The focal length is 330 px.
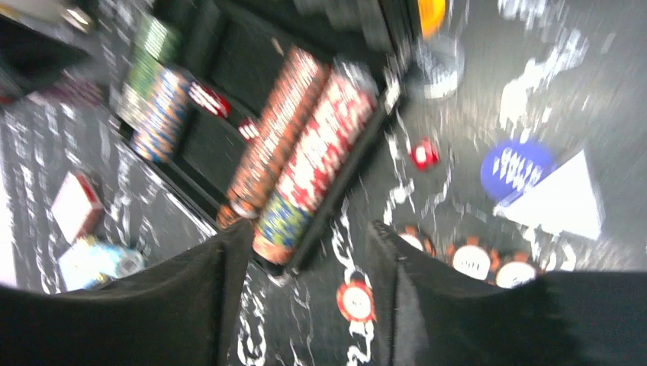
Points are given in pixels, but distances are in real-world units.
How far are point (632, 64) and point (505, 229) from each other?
0.127m

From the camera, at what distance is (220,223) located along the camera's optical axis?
0.314 meters

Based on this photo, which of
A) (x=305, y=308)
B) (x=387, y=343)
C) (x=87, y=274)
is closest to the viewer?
(x=387, y=343)

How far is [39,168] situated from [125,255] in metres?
0.291

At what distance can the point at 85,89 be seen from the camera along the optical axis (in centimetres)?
44.8

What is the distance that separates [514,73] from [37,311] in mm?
272

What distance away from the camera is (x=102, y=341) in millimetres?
49

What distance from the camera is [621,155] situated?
0.208m

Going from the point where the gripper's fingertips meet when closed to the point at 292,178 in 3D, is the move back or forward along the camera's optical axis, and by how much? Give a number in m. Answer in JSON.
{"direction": "forward", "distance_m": 0.120}

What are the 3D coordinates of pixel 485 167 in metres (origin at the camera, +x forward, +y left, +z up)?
(0.243, -0.119, 0.014)

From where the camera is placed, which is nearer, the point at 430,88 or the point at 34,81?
the point at 430,88

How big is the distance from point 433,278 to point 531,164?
195 mm

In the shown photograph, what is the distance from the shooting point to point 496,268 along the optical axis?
0.796 ft

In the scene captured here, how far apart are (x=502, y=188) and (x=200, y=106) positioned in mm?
289

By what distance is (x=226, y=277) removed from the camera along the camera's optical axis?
0.323ft

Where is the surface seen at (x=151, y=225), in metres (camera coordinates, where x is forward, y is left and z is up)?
(0.432, 0.227, -0.051)

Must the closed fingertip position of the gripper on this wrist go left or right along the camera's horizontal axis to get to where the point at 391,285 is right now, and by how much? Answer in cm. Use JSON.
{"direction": "right", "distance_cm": 2.5}

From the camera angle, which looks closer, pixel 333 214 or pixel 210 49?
pixel 333 214

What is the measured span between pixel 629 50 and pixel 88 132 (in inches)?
23.78

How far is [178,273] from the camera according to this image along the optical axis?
0.083 metres

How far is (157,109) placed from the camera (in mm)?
345

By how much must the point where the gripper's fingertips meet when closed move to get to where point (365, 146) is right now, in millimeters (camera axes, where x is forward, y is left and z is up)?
(111, -40, 49)

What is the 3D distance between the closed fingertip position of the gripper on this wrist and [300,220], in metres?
0.131

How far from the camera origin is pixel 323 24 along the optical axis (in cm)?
25.5

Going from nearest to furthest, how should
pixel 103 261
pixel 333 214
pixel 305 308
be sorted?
pixel 333 214
pixel 305 308
pixel 103 261

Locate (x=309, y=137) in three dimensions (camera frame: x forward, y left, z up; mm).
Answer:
(259, 12, 38)

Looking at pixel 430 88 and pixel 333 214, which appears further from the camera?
pixel 333 214
